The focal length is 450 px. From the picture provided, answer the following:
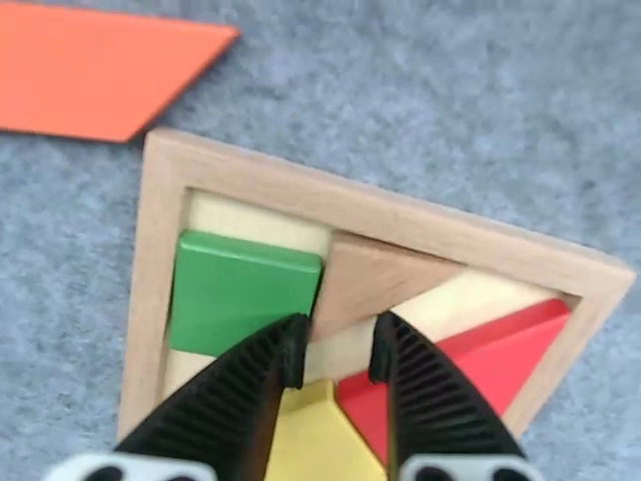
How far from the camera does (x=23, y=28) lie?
0.284 feet

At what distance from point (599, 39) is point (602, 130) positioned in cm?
2.0

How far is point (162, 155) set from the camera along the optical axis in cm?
9.9

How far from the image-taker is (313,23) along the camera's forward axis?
92mm

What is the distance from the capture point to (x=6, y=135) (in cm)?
10.5

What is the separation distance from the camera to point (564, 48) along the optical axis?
94mm

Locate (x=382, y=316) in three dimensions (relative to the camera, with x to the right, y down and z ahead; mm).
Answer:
(13, 20, 120)

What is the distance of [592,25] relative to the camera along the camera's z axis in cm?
9.2

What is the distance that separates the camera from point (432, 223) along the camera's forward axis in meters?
0.107

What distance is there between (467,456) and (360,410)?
0.065 meters

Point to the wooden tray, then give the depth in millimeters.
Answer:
[155,252], 111 millimeters

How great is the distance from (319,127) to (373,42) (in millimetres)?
21

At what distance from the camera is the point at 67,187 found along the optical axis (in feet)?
0.366

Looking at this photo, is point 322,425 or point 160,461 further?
point 322,425

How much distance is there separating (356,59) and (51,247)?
0.302 ft

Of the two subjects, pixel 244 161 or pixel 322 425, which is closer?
pixel 244 161

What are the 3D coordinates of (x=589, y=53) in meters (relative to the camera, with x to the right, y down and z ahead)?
(0.054, -0.039, 0.095)

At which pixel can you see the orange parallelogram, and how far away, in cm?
(101, 65), 9.0 cm

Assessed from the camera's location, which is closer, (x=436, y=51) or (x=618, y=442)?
(x=436, y=51)
